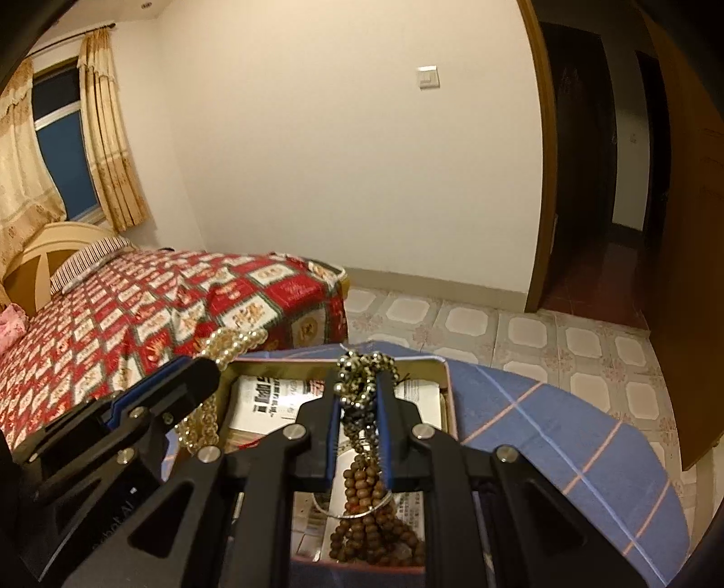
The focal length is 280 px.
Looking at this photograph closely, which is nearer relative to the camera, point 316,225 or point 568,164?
point 316,225

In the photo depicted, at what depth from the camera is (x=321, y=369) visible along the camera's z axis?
0.23 m

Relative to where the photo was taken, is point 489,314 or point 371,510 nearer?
point 371,510

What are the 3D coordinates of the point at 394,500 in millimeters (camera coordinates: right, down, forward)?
(28, 131, 155)

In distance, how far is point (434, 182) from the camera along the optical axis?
3.438ft

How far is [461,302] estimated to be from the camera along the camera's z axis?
1.32 metres

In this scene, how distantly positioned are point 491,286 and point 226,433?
1.27 metres

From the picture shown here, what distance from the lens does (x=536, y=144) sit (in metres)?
0.74

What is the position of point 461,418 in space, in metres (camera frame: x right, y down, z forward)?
(0.087, 0.089, 0.201)

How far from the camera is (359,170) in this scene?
1.17 meters

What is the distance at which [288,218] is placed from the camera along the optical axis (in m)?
1.54

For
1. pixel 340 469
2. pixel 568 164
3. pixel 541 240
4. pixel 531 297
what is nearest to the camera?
pixel 340 469

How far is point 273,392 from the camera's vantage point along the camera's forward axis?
0.790 ft

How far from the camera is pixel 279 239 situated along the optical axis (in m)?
1.67

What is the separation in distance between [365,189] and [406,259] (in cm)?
39.8

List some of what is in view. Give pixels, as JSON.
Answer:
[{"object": "doorway", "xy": [588, 158]}]

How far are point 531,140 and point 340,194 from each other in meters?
0.92

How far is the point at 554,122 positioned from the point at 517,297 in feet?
2.68
